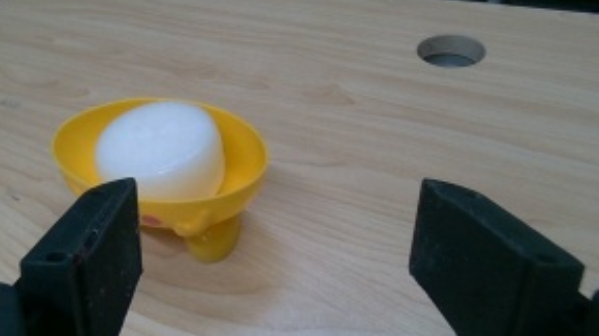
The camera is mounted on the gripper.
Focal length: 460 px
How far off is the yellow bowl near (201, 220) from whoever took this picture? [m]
Estimated at 0.213 meters.
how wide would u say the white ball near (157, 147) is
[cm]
The white ball near (157, 147): about 6.4 centimeters.
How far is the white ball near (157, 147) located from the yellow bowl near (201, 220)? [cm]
Just about 4.2 centimeters.
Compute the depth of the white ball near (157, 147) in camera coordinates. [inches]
Maybe 8.7 inches.
